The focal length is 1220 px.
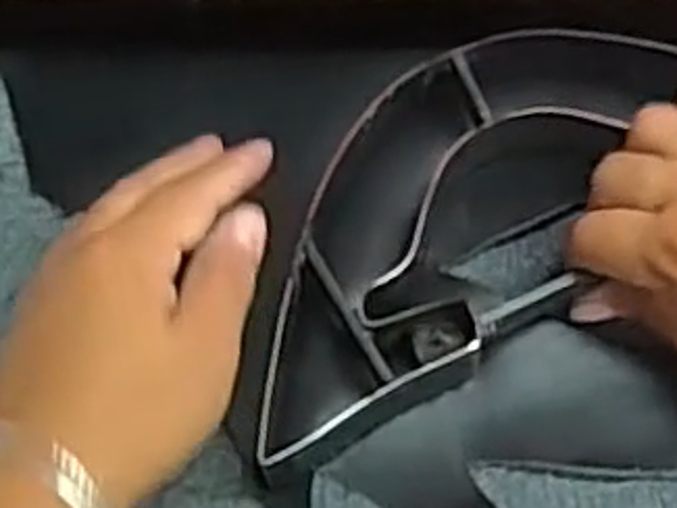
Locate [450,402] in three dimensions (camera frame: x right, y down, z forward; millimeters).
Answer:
(42, 55, 449)

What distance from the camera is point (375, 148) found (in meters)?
0.496

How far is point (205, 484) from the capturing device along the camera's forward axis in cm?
44.1

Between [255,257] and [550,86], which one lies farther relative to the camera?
[550,86]

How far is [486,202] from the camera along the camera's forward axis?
1.584 ft

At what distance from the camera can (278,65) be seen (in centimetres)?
55.2

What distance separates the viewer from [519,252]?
18.64 inches

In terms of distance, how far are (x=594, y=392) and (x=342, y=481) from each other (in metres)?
0.099

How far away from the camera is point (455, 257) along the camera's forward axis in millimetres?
472

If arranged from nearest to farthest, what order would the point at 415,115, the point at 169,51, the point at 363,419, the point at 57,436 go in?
the point at 57,436, the point at 363,419, the point at 415,115, the point at 169,51

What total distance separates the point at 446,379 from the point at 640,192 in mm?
99

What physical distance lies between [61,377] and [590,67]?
0.922ft

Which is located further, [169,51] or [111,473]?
[169,51]

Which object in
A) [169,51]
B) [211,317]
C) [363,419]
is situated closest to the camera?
[211,317]

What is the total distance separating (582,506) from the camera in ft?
1.403

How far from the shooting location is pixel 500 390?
1.477 feet

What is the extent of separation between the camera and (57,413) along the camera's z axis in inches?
13.98

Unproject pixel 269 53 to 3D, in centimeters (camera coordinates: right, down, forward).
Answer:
(-3.1, -9.2, 55.5)

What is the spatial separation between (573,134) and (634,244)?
0.305ft

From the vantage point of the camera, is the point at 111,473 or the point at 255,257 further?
the point at 255,257

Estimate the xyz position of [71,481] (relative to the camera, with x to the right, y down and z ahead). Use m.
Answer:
(-0.075, 0.064, 0.343)

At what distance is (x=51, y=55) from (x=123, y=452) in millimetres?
235

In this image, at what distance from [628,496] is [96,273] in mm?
202
